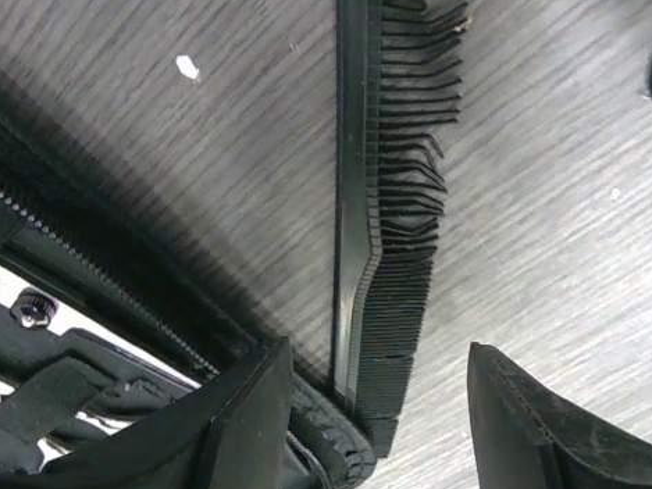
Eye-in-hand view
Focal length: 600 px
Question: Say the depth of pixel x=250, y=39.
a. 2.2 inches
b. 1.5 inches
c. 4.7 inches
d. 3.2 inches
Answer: c.

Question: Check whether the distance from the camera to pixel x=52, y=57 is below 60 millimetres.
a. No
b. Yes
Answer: a.

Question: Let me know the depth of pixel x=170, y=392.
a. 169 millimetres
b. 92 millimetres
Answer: a.

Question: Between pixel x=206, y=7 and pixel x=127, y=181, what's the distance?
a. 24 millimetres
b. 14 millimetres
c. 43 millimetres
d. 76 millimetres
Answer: c.

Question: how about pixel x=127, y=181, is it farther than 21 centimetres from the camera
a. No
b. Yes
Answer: a.

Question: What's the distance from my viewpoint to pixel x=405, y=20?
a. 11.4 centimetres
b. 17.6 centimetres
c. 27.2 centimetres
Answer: a.

